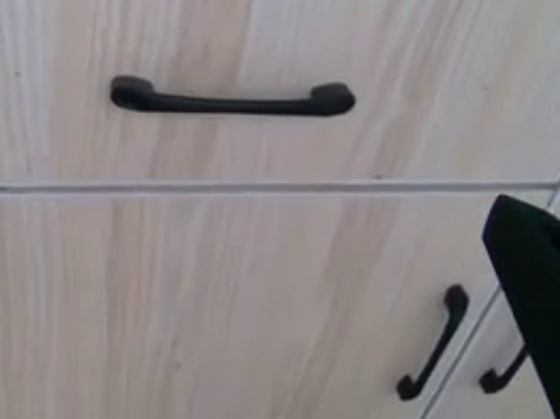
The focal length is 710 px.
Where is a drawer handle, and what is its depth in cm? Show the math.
Location: (233, 101)
Endpoints: (109, 92), (354, 102)
Size in pixels = sqrt((354 - 109)^2 + (102 - 92)^2) = 245 px
True size: about 13.3 cm
Distance from the camera = focal length * true size / size in pixels = 710 * 13.3 / 245 = 38.5 cm
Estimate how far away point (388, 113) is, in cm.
40.7
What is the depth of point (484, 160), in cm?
44.0
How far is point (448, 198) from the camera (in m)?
0.457
